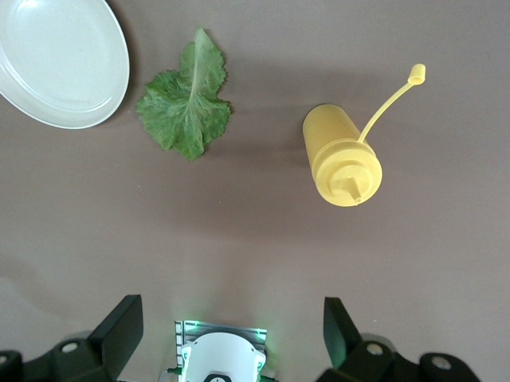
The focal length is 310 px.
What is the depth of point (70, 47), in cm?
39.5
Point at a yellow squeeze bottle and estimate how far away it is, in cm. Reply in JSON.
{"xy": [344, 163], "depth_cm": 27.8}
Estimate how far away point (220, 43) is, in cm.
38.8
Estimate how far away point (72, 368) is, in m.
0.095
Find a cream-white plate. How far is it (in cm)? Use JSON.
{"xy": [64, 59], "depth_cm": 40.2}
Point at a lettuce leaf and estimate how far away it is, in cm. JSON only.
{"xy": [183, 114], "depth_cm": 42.0}
